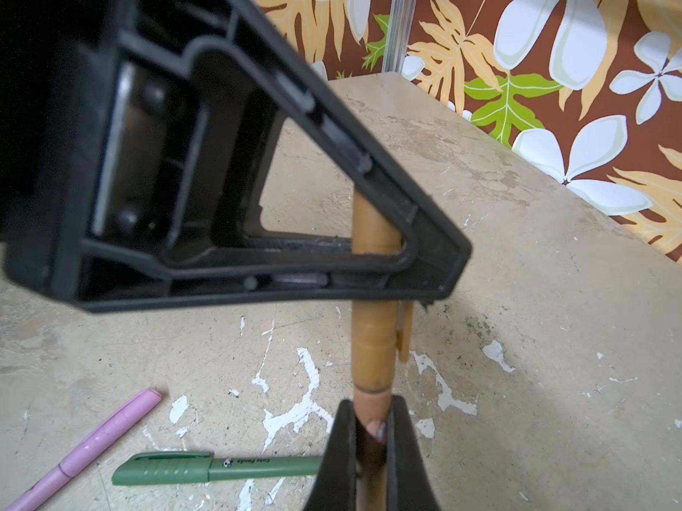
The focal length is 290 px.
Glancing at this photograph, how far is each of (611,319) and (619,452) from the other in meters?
0.133

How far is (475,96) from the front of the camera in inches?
22.29

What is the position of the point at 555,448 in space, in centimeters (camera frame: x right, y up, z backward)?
(17.3, -14.6, -21.8)

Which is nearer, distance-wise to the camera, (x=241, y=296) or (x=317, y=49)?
(x=241, y=296)

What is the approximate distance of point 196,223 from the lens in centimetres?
6.6

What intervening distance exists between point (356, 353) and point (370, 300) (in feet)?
0.063

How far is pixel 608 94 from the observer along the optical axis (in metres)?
0.387

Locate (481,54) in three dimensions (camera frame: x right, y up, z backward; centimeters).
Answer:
(26.9, 35.8, -52.6)

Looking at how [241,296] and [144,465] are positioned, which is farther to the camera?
[144,465]

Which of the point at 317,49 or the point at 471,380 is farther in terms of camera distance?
the point at 317,49

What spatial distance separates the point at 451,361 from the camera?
0.258 m

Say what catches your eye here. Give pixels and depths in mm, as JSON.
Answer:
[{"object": "brown pen cap", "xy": [376, 337], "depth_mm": 75}, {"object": "green pen", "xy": [220, 469], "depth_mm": 199}, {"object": "pink pen", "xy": [88, 446], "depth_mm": 203}]

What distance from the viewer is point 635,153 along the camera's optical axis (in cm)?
38.3

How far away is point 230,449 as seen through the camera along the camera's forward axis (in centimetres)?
21.5

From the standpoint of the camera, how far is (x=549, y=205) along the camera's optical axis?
0.407 metres

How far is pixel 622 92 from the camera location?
37.4 cm

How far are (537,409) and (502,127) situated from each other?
1.613 ft

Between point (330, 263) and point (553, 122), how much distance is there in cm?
57.9
